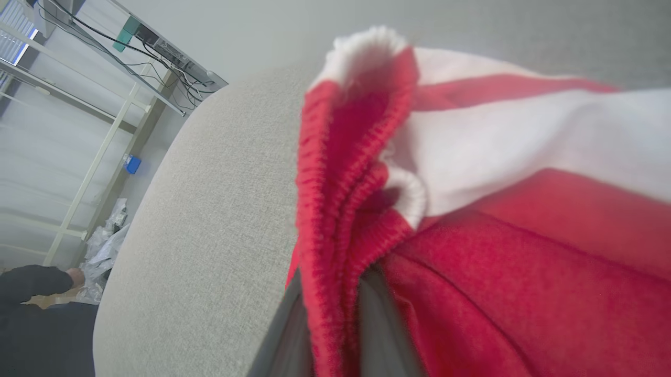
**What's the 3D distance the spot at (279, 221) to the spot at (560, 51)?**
6.6 in.

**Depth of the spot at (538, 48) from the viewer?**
4.4 in.

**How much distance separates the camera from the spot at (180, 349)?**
7.3 in.

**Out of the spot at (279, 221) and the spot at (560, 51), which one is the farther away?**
The spot at (279, 221).

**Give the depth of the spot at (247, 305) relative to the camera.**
6.4 in.

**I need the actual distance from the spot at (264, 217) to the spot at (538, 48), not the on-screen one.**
7.0 in.

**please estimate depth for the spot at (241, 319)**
6.4 in.

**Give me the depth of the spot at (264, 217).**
7.2 in.

